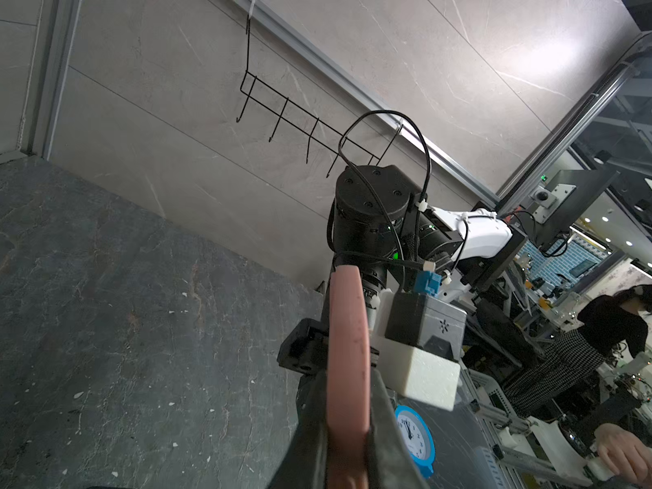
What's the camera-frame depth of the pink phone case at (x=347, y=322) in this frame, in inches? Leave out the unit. 3.1
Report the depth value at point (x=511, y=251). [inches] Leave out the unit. 16.6
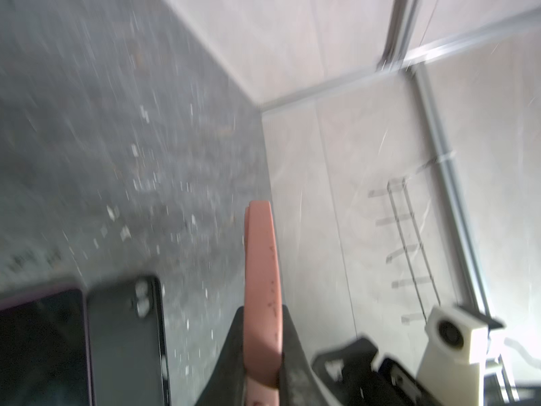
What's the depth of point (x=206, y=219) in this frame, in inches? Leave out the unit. 14.5
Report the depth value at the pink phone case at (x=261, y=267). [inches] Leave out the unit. 3.2
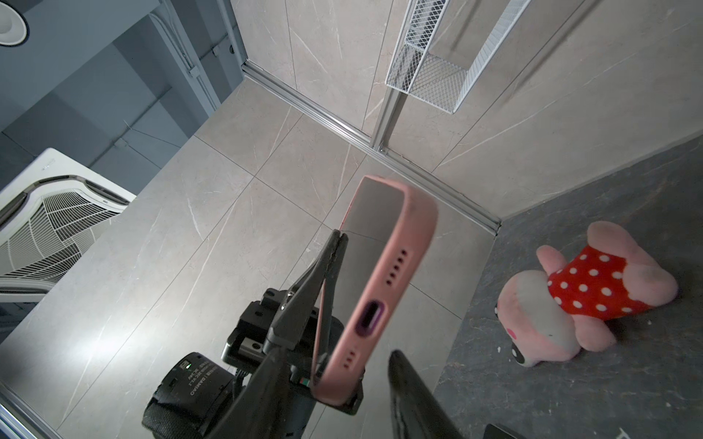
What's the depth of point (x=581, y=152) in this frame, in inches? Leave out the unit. 18.0
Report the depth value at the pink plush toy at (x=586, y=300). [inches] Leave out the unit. 11.4
